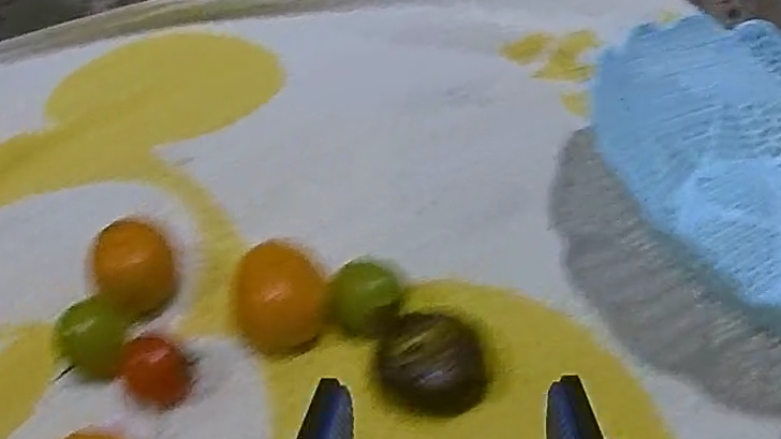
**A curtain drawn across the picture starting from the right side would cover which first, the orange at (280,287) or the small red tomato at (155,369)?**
the orange

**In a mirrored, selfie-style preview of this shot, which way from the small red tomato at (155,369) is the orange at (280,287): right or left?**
left

